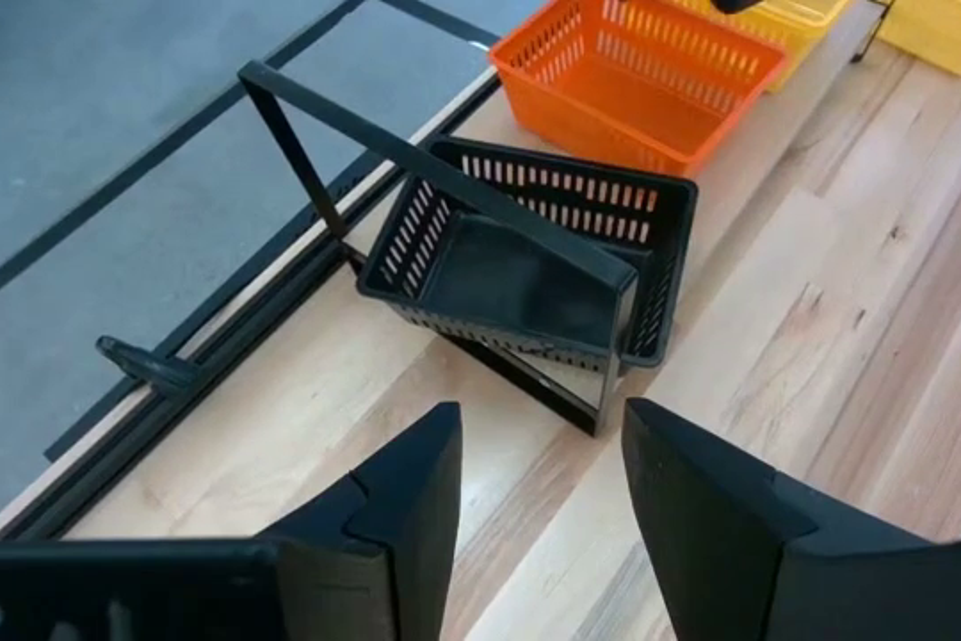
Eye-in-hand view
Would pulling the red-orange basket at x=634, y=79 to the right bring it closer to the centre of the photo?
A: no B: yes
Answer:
A
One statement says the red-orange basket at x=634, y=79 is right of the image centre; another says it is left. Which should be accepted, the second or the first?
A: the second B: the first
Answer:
B
